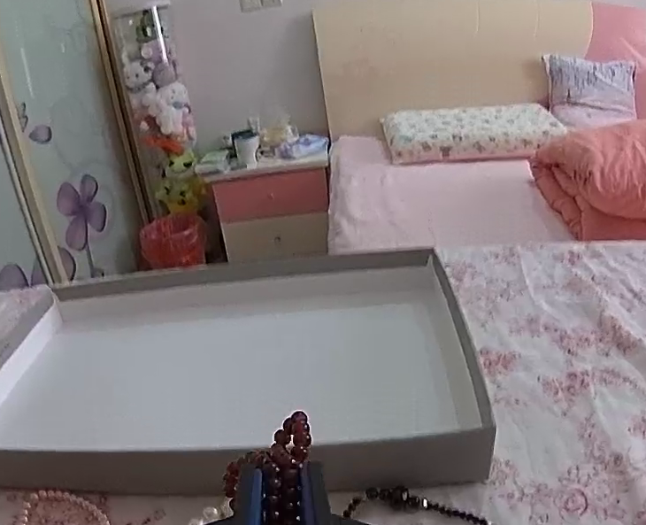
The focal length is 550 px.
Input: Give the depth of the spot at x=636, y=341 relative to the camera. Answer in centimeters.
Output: Roughly 31.7 centimeters from the viewpoint.
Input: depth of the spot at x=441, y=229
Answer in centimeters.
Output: Around 131.3 centimeters.
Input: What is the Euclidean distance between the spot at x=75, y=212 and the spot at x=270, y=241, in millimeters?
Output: I get 748 millimeters.
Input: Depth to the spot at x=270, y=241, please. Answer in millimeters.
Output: 2121 millimeters or so.
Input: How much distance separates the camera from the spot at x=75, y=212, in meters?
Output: Roughly 1.809 meters.
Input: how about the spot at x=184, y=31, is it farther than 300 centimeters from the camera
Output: no
